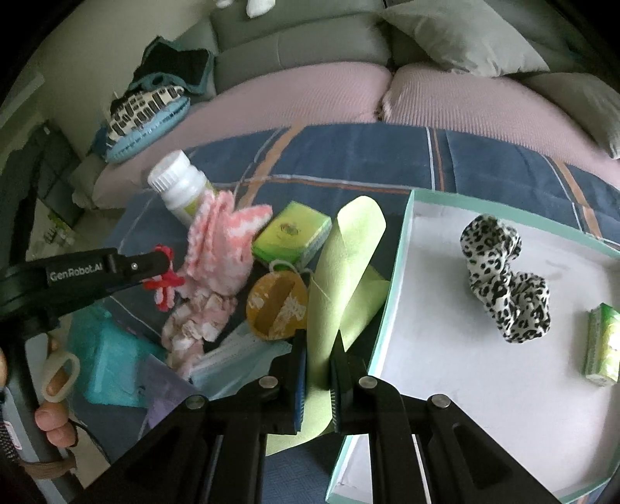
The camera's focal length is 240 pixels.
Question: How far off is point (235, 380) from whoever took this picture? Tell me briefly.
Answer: Seen from the camera, point (235, 380) lies at a depth of 15.6 cm.

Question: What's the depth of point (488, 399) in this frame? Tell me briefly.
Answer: Relative to the camera, point (488, 399) sits at a depth of 11.3 cm.

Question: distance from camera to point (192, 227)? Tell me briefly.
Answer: From the viewpoint of this photo, point (192, 227) is 17.2 cm away.

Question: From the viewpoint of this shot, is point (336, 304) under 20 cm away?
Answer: Yes

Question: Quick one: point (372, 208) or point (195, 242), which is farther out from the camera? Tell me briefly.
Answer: Of the pair point (195, 242) and point (372, 208), the one farther out is point (195, 242).

